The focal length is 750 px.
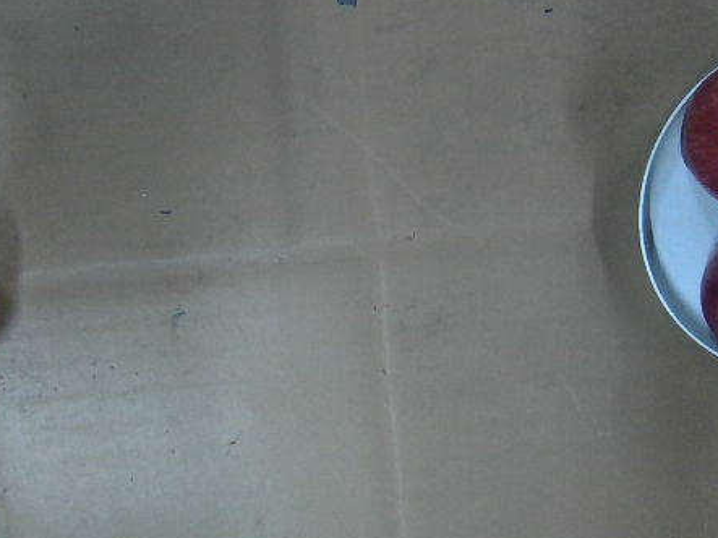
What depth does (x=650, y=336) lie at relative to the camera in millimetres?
436

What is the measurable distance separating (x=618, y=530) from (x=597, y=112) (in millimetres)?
245

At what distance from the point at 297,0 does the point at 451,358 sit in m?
0.22

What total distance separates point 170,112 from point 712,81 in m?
0.28

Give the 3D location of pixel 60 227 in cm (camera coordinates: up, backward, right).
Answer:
(2.4, -42.9, -17.3)

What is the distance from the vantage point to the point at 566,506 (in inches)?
17.52

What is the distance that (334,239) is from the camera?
1.413ft

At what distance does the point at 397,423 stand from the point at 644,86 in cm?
23.4

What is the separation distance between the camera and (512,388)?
1.439ft

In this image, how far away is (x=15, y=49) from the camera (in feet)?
1.38

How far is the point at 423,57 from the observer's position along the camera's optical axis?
0.42 metres

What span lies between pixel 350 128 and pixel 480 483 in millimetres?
221

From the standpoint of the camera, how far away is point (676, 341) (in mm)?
436

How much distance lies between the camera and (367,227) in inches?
16.93

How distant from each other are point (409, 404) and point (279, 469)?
8.7 centimetres

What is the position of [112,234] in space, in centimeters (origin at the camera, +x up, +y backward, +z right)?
(2.0, -43.0, -14.2)

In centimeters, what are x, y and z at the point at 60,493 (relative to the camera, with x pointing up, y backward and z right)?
(-13.7, -44.3, -18.2)

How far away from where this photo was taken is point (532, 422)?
0.44 m
